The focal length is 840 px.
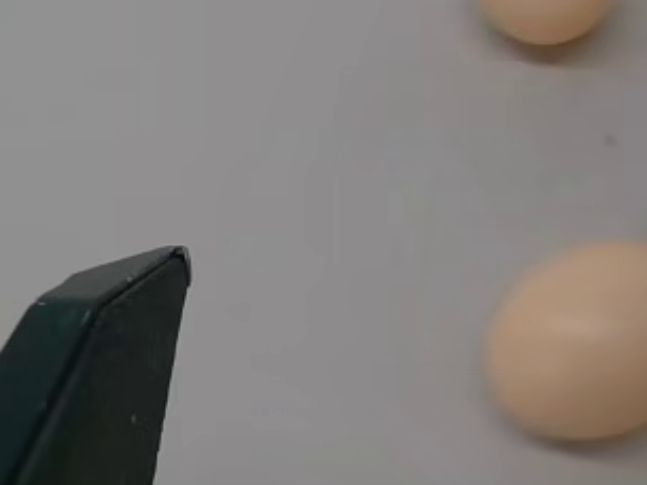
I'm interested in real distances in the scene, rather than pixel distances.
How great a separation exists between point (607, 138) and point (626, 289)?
0.08m

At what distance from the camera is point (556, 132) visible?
0.23 metres

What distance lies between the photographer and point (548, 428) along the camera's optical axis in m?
0.17

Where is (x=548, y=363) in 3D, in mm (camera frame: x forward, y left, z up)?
(160, -44, -24)

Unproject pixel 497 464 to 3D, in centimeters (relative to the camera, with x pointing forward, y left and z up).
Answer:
(17.8, -3.8, -4.8)

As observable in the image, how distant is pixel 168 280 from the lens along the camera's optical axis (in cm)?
9.5

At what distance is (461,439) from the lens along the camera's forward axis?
0.18 metres

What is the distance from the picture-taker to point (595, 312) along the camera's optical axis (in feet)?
0.52

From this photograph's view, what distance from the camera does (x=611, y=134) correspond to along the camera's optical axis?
22.6cm

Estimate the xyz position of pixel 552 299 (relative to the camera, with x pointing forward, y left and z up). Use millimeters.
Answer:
(161, -45, -11)

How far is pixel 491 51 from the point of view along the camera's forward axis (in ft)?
0.83

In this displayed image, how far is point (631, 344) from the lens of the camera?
0.16m

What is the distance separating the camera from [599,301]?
6.28 inches
